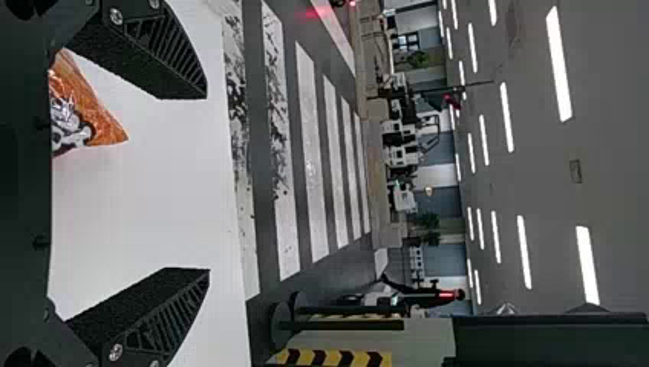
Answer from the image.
Taking depth into account, what's the distance between the surface at 502,225 and the surface at 398,334? Roughly is fine. Use a full sentence. -> The vector from the surface at 502,225 to the surface at 398,334 has a length of 19 feet.
Where along the depth axis is the surface at 429,94, counting from the camera? Roughly is fine. Use a full sentence. -> Measured from the camera, the surface at 429,94 is 21 feet away.
What's the distance to the surface at 233,133 from the camera position? Roughly is fine. Use a full sentence. -> The camera is separated from the surface at 233,133 by 7 feet.
Which one is more distant from the lens: the surface at 502,225 or the surface at 398,334? Use a full sentence. -> Of the surface at 502,225 and the surface at 398,334, the camera is farther from the surface at 502,225.
Looking at this photo, what's the depth of the surface at 441,66? Roughly is fine. Use a full sentence. -> The photo places the surface at 441,66 at a depth of 45 feet.
If you measured straight from the surface at 233,133 to the surface at 499,146 with a ruler, what would you get? Roughly is fine. Use a full sentence. -> The straight-line distance between the surface at 233,133 and the surface at 499,146 is 20 feet.
